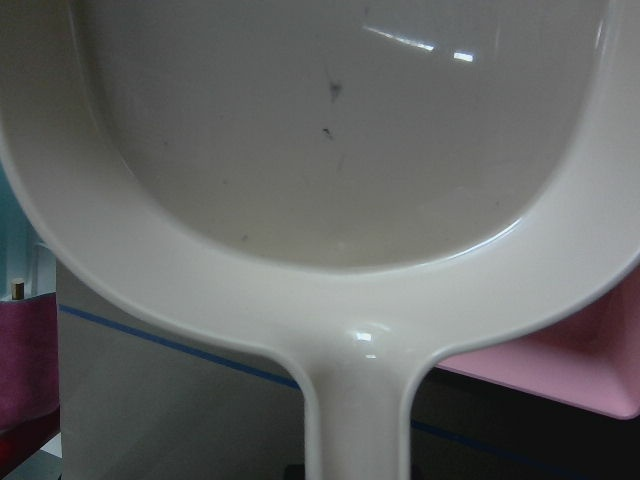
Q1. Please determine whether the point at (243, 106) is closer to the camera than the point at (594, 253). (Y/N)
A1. N

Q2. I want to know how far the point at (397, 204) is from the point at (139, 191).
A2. About 9.9 cm

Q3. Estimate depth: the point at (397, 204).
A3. About 17.7 cm

